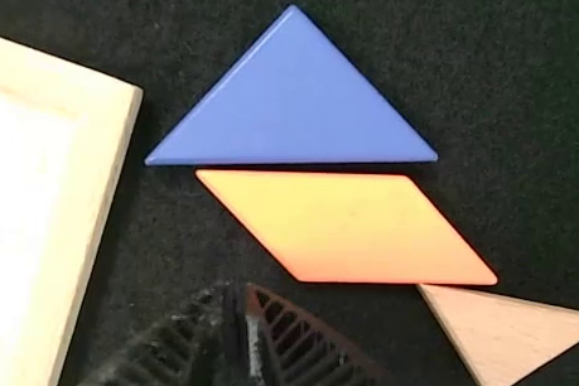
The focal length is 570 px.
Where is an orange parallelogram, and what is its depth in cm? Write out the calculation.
Location: (345, 226)
Edge pixels: (344, 281), (347, 173)
Size in the image = √((347 − 344)² + (281 − 173)²) = 108 px
True size ≈ 2.6 cm
Distance from the camera = focal length × true size ÷ size in the image = 570 × 2.6 ÷ 108 = 13.7 cm
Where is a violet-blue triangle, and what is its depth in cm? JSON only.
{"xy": [294, 102], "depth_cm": 13.0}
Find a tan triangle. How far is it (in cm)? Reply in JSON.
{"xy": [508, 333], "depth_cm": 14.2}
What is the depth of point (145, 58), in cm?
13.5
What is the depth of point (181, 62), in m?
0.14
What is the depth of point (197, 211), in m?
0.14
